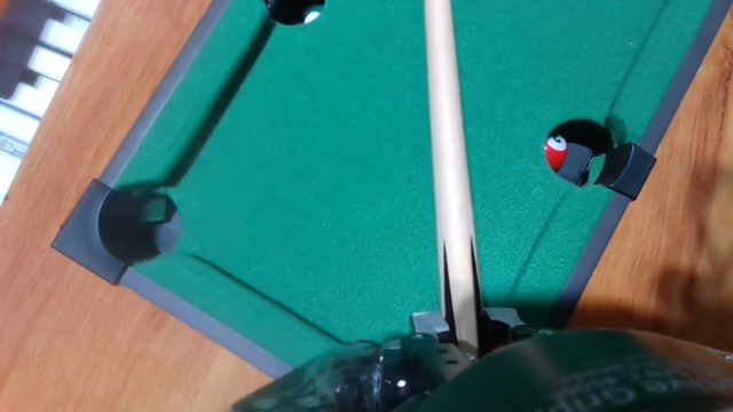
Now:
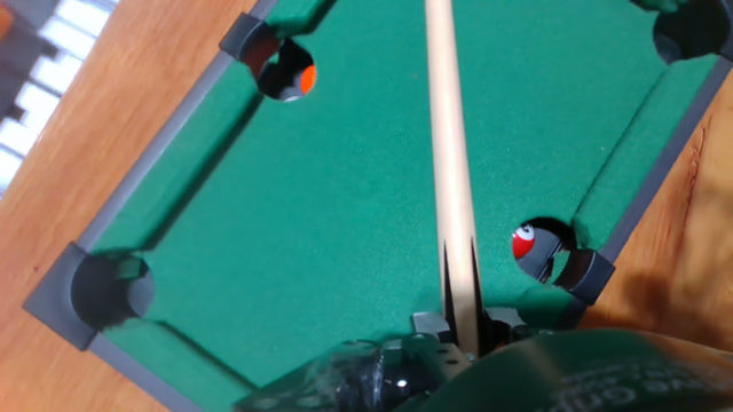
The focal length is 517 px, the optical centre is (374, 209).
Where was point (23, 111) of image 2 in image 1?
[37, 75]
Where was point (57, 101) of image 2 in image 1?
[69, 61]
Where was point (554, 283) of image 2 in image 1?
[594, 182]
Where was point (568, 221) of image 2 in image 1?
[602, 121]
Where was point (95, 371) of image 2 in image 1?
[129, 324]
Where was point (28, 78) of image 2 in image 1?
[38, 42]
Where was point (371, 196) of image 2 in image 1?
[394, 113]
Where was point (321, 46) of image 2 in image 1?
out of view
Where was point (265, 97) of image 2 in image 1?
[276, 24]
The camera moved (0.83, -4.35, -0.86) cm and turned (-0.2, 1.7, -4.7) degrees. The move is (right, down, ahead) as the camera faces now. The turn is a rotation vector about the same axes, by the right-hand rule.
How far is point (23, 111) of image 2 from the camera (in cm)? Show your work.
Match in image 1: (37, 75)
Lens distortion: small
Without the rotation = (37, 75) rotated by (0.2, -1.7, 4.7) degrees = (27, 42)
Disparity in y = 42 - 111 = -69 px
Pixels from centre = 42 - 209 = -167 px
Depth = (focal length * move down - pixels from centre * move ahead) / disparity = (517 * (-4.35) - (-167) * (-0.86)) / (-69) = (-2248.95 - 143.62) / (-69) = -2392.57 / (-69) = 34.7 cm
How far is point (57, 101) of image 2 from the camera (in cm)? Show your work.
Match in image 1: (69, 61)
Lens distortion: small
Without the rotation = (69, 61) rotated by (0.2, -1.7, 4.7) degrees = (61, 31)
Disparity in y = 31 - 101 = -70 px
Pixels from centre = 31 - 209 = -178 px
Depth = (focal length * move down - pixels from centre * move ahead) / disparity = (517 * (-4.35) - (-178) * (-0.86)) / (-70) = (-2248.95 - 153.08) / (-70) = -2402.03 / (-70) = 34.3 cm
